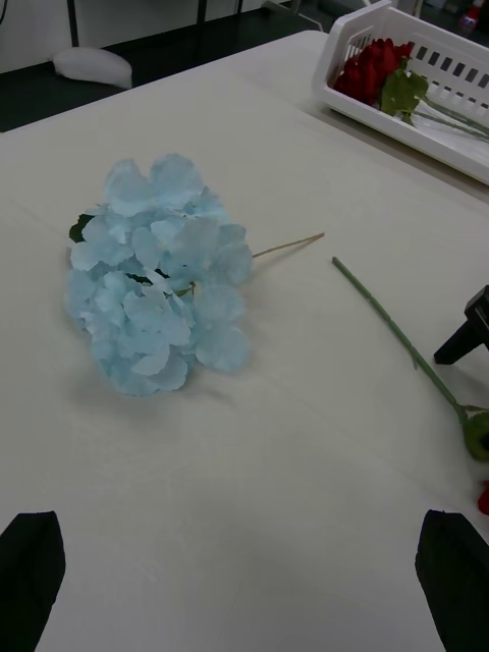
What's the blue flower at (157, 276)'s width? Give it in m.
To fit around the blue flower at (157, 276), the fingers should spread 0.142 m.
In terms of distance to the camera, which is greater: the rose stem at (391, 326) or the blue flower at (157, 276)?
Of the rose stem at (391, 326) and the blue flower at (157, 276), the camera is farther from the rose stem.
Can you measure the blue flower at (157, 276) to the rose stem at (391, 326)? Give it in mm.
The segment joining the blue flower at (157, 276) and the rose stem at (391, 326) has a length of 247 mm.
